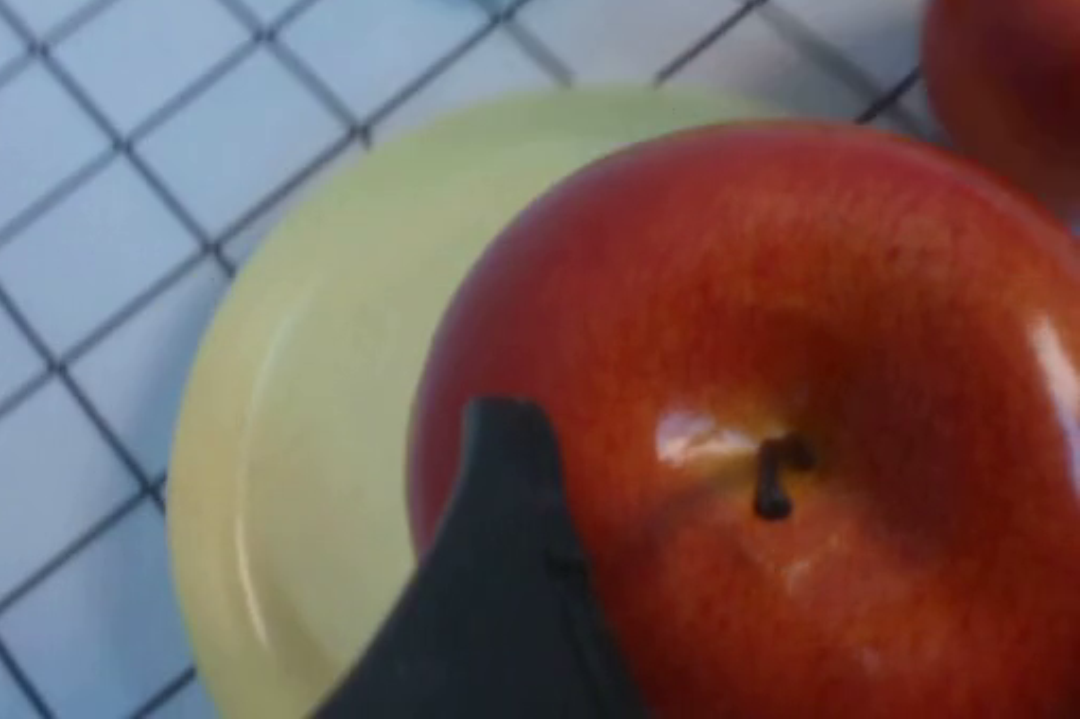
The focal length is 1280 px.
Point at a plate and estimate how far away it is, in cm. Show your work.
Position in the image: (317, 361)
Edge pixels: (183, 616), (584, 88)
Apparent span = √((584 − 183)² + (616 − 88)²) = 663 px
Actual span ≈ 14.9 cm
Distance from the camera = focal length × actual span / apparent span = 1280 × 14.9 / 663 = 28.8 cm
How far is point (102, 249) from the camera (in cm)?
32.5
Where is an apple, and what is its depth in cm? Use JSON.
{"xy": [784, 401], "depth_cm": 12.0}
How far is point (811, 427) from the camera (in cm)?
11.9
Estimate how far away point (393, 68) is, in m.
0.328
